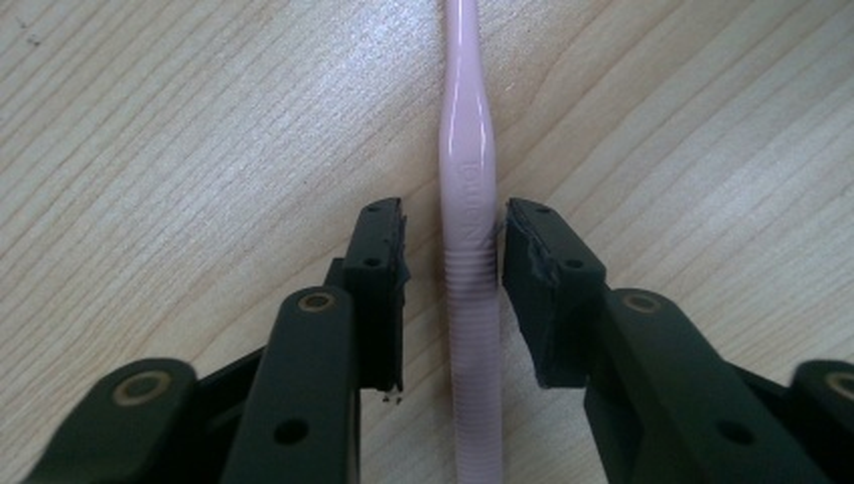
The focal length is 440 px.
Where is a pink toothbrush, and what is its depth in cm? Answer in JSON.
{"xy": [468, 251], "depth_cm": 9.5}
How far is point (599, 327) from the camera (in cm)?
7.3
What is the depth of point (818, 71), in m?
0.107
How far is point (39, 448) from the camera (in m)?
0.121
